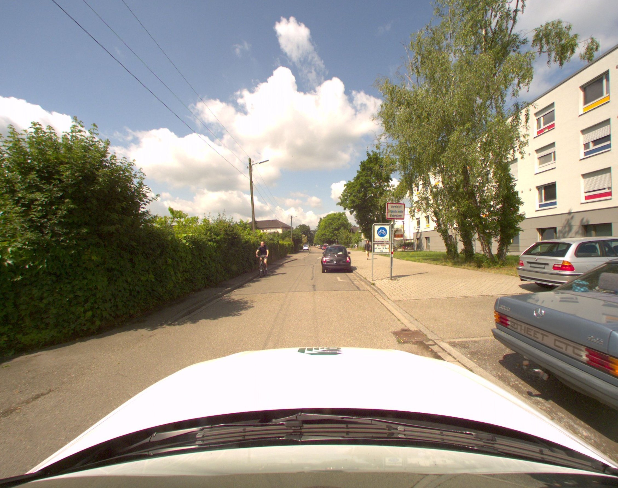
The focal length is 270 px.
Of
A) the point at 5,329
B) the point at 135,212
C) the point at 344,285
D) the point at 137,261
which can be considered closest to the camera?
the point at 5,329

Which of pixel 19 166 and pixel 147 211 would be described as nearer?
pixel 19 166

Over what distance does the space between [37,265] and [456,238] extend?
61.0ft

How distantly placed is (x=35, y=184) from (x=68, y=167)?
1.81ft

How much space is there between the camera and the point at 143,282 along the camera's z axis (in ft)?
20.8

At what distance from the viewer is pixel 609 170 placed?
1526 cm

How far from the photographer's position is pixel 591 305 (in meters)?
2.12

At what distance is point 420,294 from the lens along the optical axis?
24.0 feet

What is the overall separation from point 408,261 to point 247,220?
12107 millimetres

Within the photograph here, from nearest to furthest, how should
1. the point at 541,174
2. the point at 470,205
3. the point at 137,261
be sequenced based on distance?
the point at 137,261 < the point at 470,205 < the point at 541,174

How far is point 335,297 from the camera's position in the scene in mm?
7483

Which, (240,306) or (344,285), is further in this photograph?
(344,285)

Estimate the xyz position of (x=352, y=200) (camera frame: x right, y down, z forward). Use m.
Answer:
(5.76, -5.59, 34.39)

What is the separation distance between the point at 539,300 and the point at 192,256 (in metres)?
9.20

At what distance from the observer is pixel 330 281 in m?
10.6

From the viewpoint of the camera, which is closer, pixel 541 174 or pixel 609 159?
pixel 609 159

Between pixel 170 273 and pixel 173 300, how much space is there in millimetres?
748

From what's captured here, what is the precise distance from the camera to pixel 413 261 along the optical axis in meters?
17.7

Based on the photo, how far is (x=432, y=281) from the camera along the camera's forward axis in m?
8.84

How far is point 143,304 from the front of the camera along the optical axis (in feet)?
20.6

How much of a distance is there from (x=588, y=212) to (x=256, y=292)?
2107cm

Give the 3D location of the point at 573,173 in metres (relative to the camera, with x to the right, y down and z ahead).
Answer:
(17.60, -4.60, 17.17)

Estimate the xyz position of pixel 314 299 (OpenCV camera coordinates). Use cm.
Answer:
(16, 152, 734)
